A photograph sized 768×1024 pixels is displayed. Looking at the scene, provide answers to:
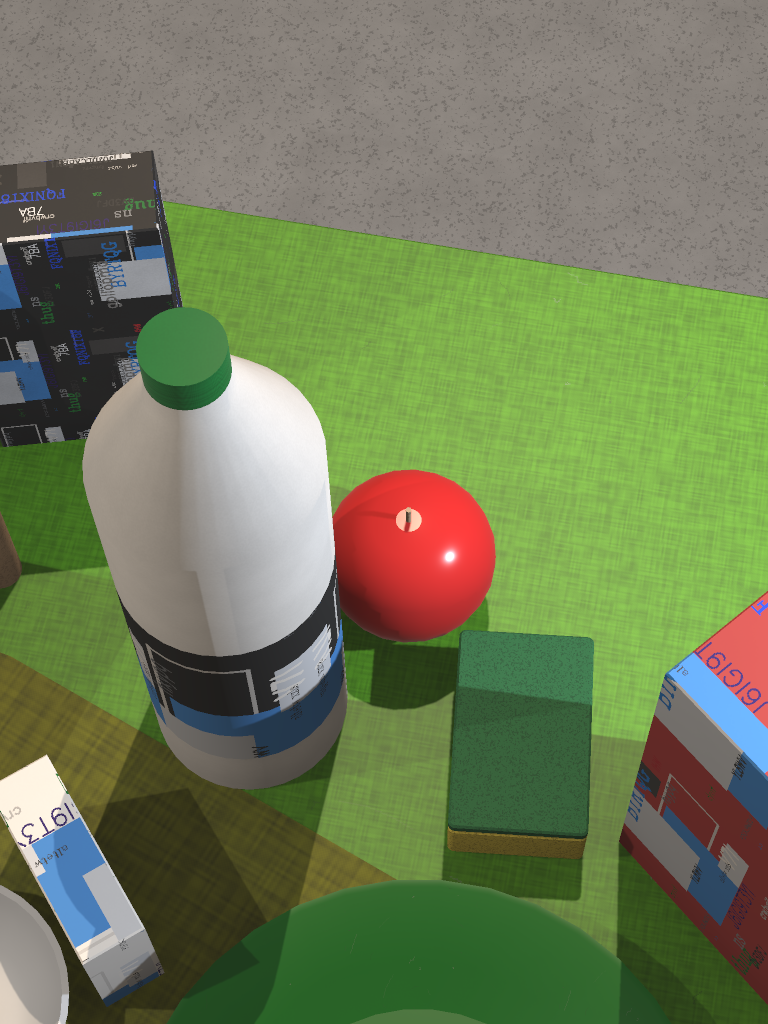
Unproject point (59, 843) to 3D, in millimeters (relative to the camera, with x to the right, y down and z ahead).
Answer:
(-133, 136, 847)

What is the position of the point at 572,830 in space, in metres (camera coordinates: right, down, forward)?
(0.081, 0.136, 0.885)

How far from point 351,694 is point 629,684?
0.128m

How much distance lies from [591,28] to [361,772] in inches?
58.45

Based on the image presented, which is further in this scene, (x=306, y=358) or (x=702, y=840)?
(x=306, y=358)

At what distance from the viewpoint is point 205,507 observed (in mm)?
709

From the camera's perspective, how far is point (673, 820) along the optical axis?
2.748 ft

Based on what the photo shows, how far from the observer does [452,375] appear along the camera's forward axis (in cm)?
102.9

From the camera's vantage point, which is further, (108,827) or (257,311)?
(257,311)

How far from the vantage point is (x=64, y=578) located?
98.2 cm

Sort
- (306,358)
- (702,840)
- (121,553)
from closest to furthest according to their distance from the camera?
(121,553) < (702,840) < (306,358)

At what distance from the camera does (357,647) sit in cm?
96.4

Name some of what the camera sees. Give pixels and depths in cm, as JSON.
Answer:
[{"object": "sponge", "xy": [521, 744], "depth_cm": 90.3}]

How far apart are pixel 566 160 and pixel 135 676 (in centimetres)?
133.1

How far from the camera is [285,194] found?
216.2 cm

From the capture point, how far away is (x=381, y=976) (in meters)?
0.885

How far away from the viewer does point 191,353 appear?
67.3 centimetres

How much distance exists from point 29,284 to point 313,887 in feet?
0.953
